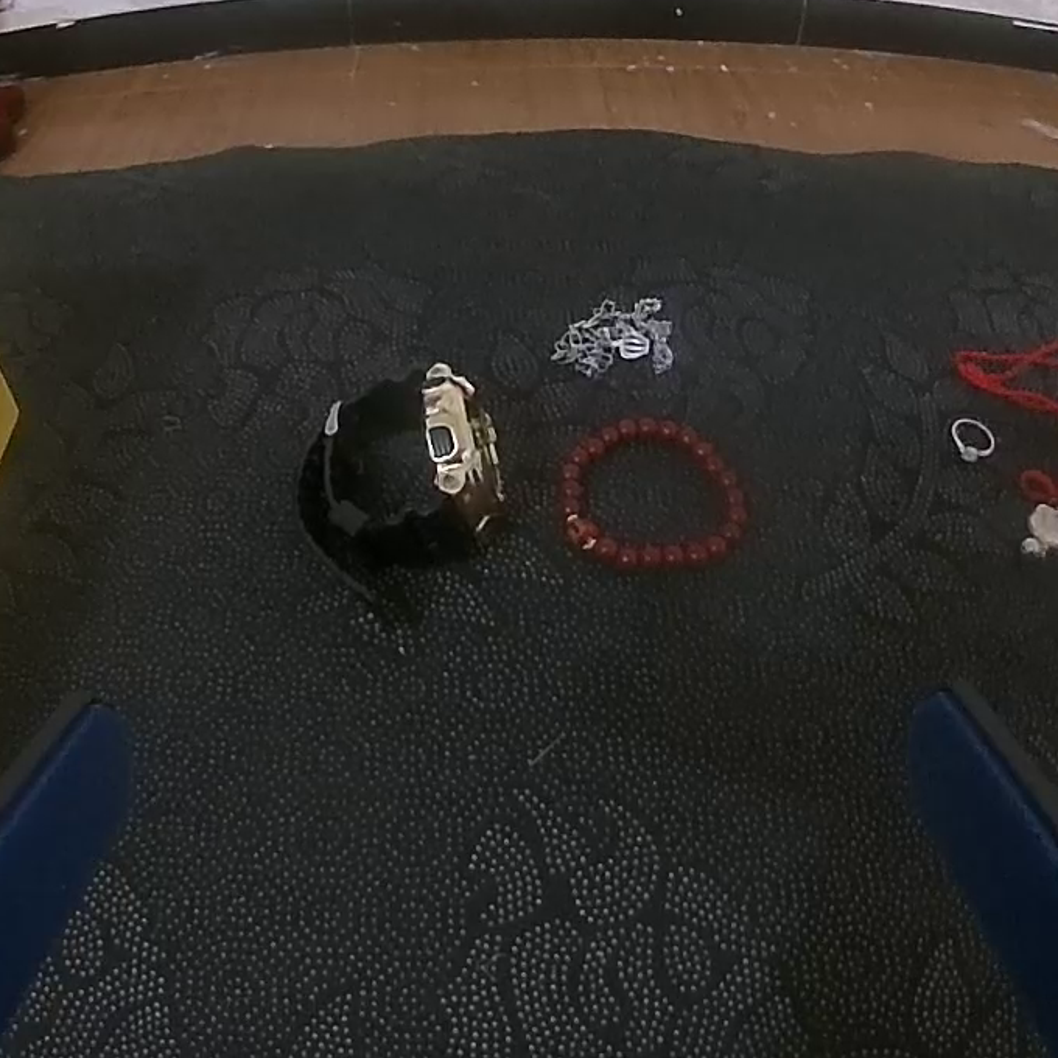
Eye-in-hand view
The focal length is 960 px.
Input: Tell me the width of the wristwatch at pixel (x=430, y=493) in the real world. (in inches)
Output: roughly 2.5 in
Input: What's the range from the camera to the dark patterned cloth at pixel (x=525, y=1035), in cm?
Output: roughly 20.5 cm
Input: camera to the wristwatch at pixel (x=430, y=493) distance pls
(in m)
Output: roughly 0.285 m
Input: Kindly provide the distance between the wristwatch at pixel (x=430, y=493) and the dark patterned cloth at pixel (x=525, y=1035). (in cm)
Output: roughly 15.8 cm
